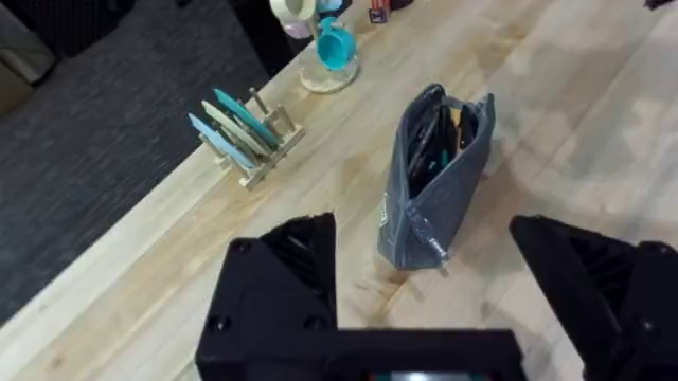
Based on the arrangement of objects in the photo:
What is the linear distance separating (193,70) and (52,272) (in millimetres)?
1261

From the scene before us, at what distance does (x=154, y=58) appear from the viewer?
239.8 cm

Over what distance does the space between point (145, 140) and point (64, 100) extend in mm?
879

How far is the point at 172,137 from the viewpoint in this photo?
1996 millimetres

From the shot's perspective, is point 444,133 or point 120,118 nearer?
point 444,133

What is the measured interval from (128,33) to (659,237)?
3.056m

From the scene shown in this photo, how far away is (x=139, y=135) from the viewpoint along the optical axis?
2067 millimetres

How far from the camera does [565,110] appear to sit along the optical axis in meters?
0.505

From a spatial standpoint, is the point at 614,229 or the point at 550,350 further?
the point at 614,229

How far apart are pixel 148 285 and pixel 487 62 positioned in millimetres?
584

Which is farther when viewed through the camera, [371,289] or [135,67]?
[135,67]

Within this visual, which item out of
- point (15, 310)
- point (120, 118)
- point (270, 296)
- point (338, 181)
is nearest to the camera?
point (270, 296)

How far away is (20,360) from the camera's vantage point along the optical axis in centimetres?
52.2

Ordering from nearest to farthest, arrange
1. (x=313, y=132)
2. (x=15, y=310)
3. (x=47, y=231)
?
1. (x=313, y=132)
2. (x=15, y=310)
3. (x=47, y=231)

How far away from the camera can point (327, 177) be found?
21.56 inches

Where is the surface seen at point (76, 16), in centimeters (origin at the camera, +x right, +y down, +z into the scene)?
(-173.9, -119.4, 258.5)

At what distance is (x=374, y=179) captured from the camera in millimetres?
527

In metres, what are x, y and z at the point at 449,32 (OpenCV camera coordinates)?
(0.184, -0.263, 0.626)

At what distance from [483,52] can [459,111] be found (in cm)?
15.1

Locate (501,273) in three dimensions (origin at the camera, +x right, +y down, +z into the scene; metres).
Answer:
(0.183, 0.088, 0.427)

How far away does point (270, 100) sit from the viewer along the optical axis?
25.85 inches

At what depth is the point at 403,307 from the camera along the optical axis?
435mm

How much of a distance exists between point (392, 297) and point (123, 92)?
2.405 m
